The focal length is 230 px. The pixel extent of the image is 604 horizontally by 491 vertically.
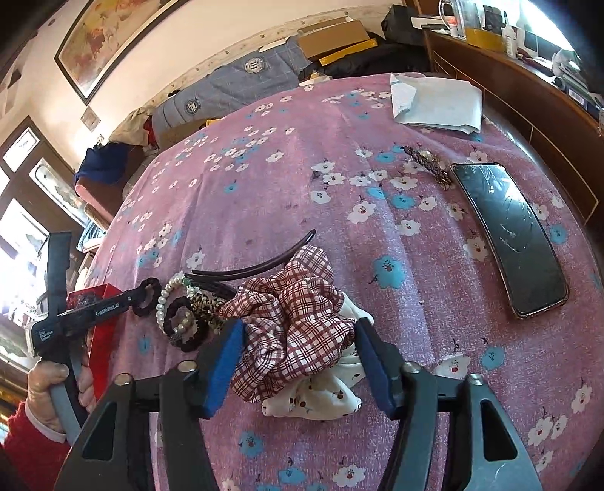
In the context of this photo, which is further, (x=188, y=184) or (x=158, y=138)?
(x=158, y=138)

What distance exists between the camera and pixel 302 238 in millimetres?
213

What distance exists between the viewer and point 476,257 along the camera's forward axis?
144mm

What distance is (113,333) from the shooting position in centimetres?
25.0

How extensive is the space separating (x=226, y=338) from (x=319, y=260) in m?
0.073

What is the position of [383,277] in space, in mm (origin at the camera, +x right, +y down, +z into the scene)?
(64, 13, 166)

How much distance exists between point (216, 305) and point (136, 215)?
16.93 inches

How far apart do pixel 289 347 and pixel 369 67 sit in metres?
1.178

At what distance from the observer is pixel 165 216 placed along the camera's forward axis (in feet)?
1.140

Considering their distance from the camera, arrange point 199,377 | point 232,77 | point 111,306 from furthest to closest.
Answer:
point 232,77 → point 111,306 → point 199,377

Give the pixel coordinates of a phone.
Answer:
[509, 238]

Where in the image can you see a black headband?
(264, 264)

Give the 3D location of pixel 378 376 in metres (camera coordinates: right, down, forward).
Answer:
(0.031, 0.044, 0.076)

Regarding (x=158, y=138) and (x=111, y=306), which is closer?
(x=111, y=306)

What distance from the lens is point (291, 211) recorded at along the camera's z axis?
238mm

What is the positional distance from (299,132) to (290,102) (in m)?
0.166

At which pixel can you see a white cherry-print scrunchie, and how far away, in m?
[321,396], 0.117 m

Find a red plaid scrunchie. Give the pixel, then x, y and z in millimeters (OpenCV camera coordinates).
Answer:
[298,321], at (0, 31, 114)

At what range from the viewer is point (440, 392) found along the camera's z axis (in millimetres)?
61

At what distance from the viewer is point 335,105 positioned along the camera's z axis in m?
0.340

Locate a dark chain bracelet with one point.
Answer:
(427,162)

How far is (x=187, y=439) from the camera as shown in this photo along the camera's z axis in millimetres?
42
